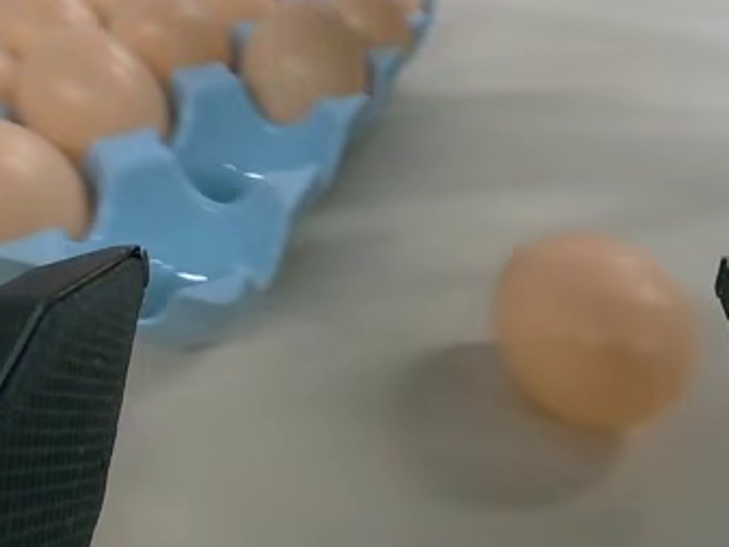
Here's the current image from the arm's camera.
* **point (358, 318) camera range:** 0.217 metres
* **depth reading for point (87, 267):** 0.092 metres
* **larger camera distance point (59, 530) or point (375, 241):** point (375, 241)
